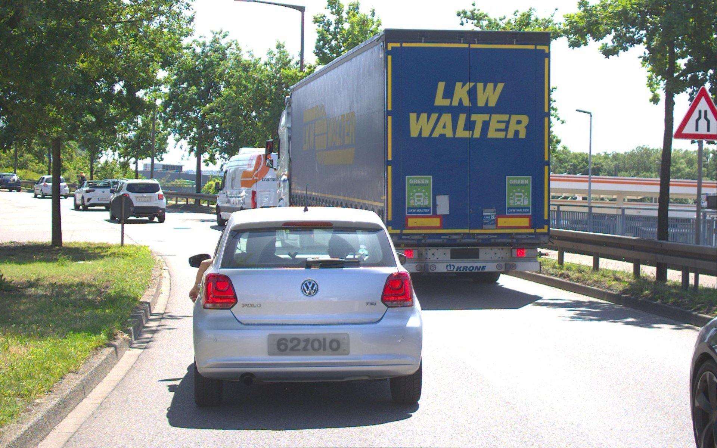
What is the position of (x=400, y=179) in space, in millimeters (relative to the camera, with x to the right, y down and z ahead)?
(656, -598, 19100)

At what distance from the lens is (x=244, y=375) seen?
867 cm

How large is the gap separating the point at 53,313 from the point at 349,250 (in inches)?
248

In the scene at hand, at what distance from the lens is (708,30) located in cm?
2023

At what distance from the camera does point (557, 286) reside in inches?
852

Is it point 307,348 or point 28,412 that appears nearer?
point 28,412

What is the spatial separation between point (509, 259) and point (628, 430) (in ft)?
36.1

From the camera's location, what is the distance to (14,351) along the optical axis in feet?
36.1

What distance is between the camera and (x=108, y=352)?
1145cm

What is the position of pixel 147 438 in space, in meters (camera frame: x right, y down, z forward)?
(-1.34, 1.39, 8.19)

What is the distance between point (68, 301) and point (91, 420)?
23.7 ft

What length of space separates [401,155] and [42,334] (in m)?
7.83

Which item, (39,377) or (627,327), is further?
(627,327)

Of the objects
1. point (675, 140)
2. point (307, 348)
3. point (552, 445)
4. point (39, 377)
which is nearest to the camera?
point (552, 445)

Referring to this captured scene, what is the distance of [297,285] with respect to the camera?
8745 mm

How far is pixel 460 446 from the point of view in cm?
796

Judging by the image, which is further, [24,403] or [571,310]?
[571,310]

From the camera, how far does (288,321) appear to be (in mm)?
8739

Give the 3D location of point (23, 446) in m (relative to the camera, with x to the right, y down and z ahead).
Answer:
(-1.90, 1.29, 7.31)

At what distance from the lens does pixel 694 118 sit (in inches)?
681

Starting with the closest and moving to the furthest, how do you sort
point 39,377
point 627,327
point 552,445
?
point 552,445 < point 39,377 < point 627,327

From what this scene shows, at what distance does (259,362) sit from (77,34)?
404 inches

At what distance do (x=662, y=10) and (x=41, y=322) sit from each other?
1089 centimetres
